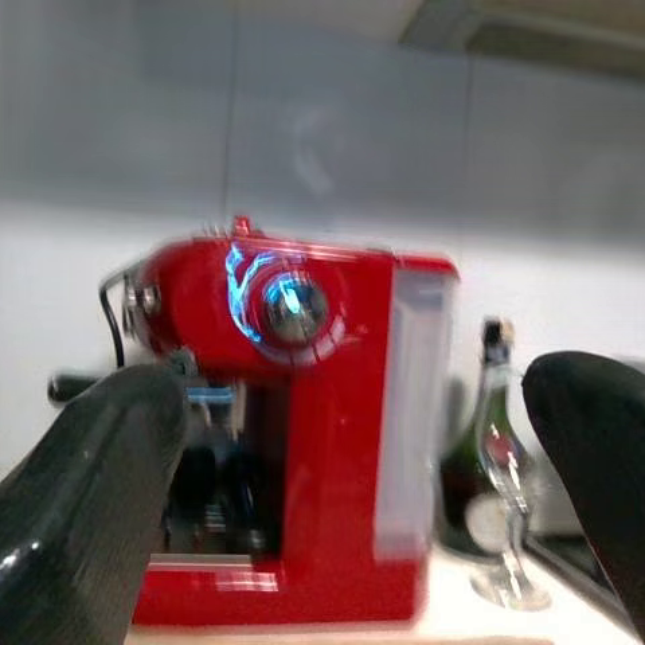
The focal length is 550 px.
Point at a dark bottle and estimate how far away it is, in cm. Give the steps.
Position in the image: (470, 523)
Edge pixels: (465, 556), (497, 319)
Size in pixels = √((497 − 465)² + (556 − 319)²) = 239 px
Physical size ≈ 23.1 cm
Distance from the camera = focal length × physical size ÷ size in pixels = 550 × 23.1 ÷ 239 = 53.2 cm
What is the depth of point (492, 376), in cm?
54.0
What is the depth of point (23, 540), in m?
0.055
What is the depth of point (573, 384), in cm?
8.8
